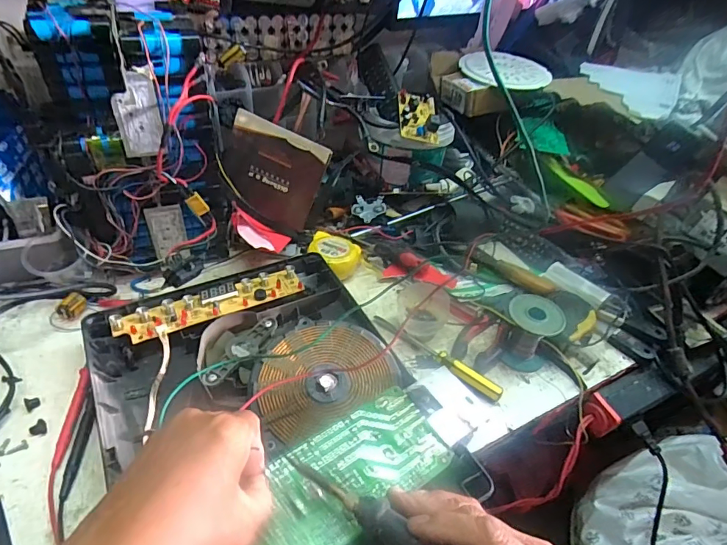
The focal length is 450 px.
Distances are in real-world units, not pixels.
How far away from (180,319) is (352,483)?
254mm

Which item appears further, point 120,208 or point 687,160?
point 687,160

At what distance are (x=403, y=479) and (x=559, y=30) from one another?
75.8 centimetres

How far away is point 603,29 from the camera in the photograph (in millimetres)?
741

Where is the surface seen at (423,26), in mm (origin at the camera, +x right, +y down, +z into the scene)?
(101, -410, 745)

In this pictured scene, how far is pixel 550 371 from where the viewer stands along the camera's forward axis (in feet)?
1.661

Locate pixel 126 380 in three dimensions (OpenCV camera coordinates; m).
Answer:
(-0.234, 0.107, 0.442)

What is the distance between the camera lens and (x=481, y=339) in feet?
1.779

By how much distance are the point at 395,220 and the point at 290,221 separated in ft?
0.512

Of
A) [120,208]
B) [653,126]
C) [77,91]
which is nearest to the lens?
[77,91]

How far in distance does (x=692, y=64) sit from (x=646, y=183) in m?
0.244

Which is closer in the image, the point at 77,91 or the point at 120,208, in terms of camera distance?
the point at 77,91

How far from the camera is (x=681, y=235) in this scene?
0.570m

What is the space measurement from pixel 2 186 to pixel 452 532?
52.0 centimetres

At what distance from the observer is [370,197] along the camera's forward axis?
67.4cm

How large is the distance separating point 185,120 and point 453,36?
0.528 meters

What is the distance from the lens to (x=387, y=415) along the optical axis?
38.5 cm

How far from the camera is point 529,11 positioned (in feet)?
2.517

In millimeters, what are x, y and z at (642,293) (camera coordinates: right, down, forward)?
(345, 26, 552)

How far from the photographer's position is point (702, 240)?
547 millimetres

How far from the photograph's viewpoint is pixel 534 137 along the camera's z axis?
673mm

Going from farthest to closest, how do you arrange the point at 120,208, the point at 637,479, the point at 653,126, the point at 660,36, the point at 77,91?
1. the point at 660,36
2. the point at 653,126
3. the point at 637,479
4. the point at 120,208
5. the point at 77,91
